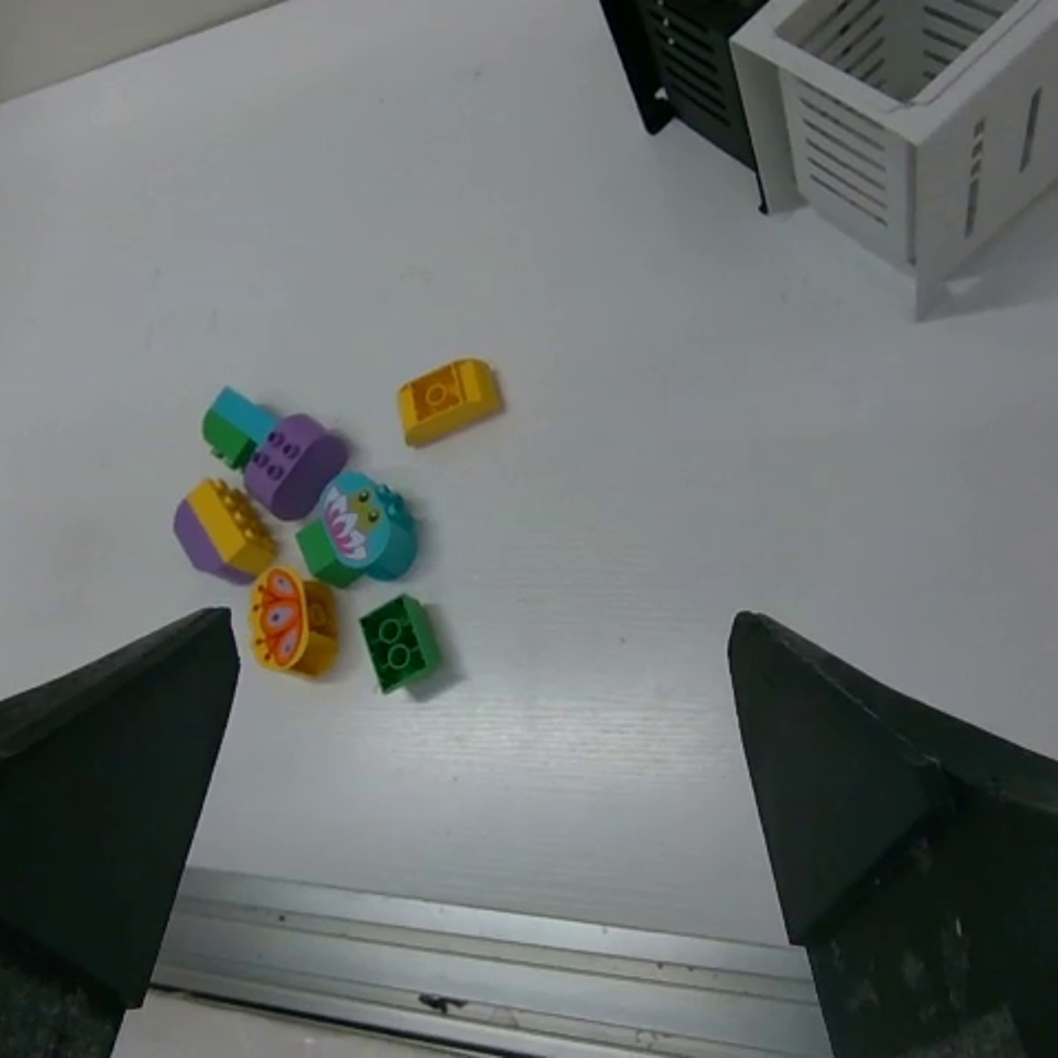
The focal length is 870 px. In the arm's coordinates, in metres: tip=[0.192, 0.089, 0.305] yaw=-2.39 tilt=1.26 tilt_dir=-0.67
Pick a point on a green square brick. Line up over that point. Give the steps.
Green square brick: pixel (397, 642)
Spot straight below the gripper: (764, 767)
Error right in the image ≈ -0.186 m
Error up in the image ≈ 0.070 m
Image right, in the arm's axes = (cos(yaw), sin(yaw)) = (cos(-2.39), sin(-2.39)) = (-0.731, -0.683)
Image up, in the arm's axes = (-sin(yaw), cos(yaw)) = (0.683, -0.731)
Move = error right * image right + error up * image up = -0.186 * (-0.731, -0.683) + 0.070 * (0.683, -0.731) = (0.184, 0.076) m
Target = tip + move = (0.192, 0.089) + (0.184, 0.076) = (0.376, 0.165) m
Length of the move = sqrt(0.184^2 + 0.076^2) = 0.199 m
Lined up already (within 0.02 m)? 0.199 >= 0.02, so no
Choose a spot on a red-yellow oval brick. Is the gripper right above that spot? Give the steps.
Red-yellow oval brick: pixel (292, 622)
Spot straight below the gripper: (764, 767)
Error right in the image ≈ -0.248 m
Error up in the image ≈ 0.084 m
Image right, in the arm's axes = (cos(yaw), sin(yaw)) = (cos(-2.39), sin(-2.39)) = (-0.731, -0.683)
Image up, in the arm's axes = (-sin(yaw), cos(yaw)) = (0.683, -0.731)
Move = error right * image right + error up * image up = -0.248 * (-0.731, -0.683) + 0.084 * (0.683, -0.731) = (0.239, 0.108) m
Target = tip + move = (0.192, 0.089) + (0.239, 0.108) = (0.431, 0.197) m
Length of the move = sqrt(0.239^2 + 0.108^2) = 0.262 m
Lined up (within 0.02 m)? 0.262 >= 0.02, so no
